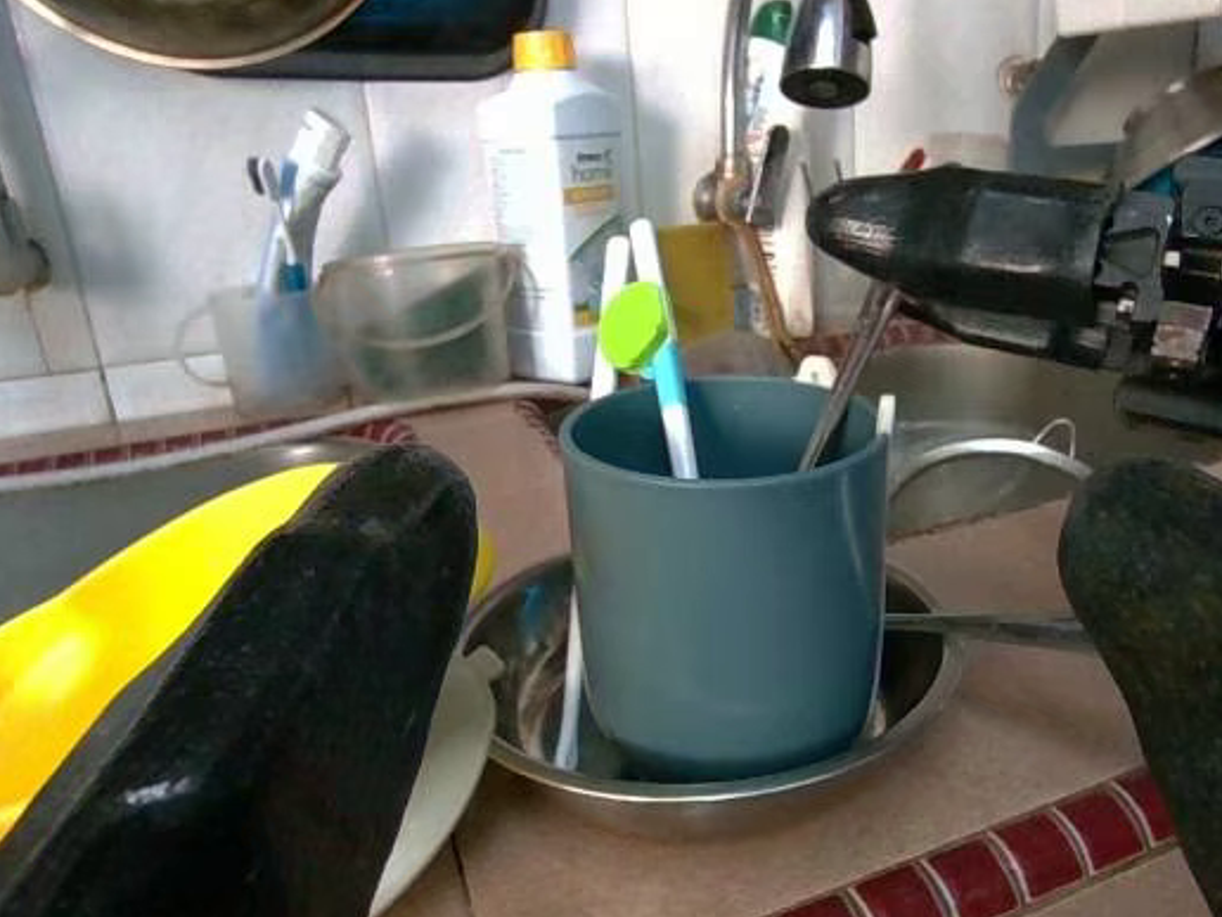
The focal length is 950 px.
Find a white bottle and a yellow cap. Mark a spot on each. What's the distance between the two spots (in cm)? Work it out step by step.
White bottle: at (550, 131), depth ≈ 59.7 cm
Yellow cap: at (536, 48), depth ≈ 61.0 cm
Offset across the image ≈ 5.9 cm
Depth offset = 61.0 − 59.7 = 1.3 cm
Distance = √(offset across the image² + depth offset²) = √(5.9² + 1.3²) = 6.0 cm
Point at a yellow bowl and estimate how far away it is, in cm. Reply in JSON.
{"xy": [20, 693], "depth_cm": 23.6}
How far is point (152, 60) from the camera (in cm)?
56.6
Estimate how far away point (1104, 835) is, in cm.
23.3
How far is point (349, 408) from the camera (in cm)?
62.8
